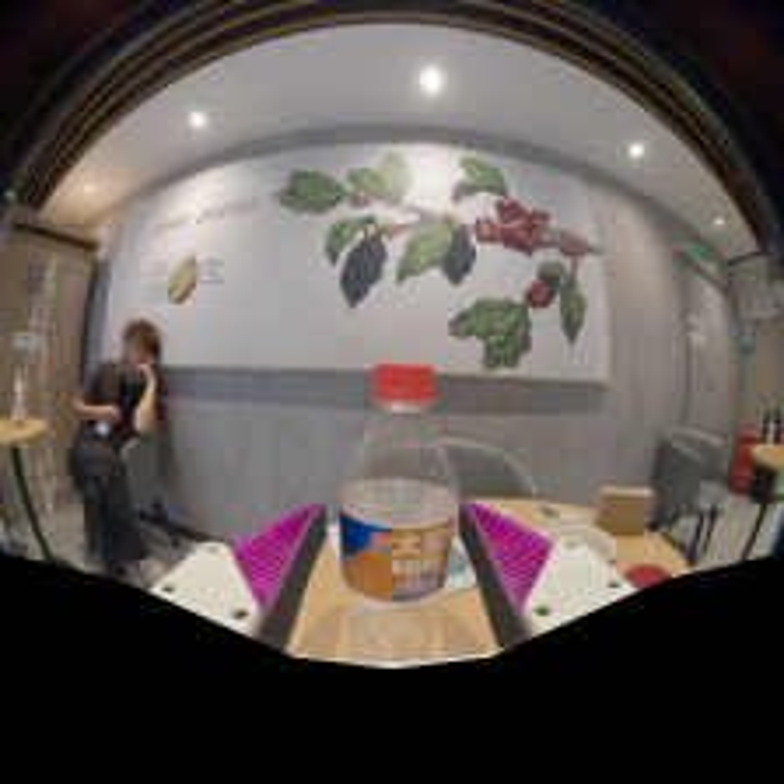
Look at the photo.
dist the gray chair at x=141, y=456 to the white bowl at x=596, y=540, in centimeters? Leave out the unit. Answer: 153.7
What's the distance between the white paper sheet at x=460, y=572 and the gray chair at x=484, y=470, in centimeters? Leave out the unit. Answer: 81.8
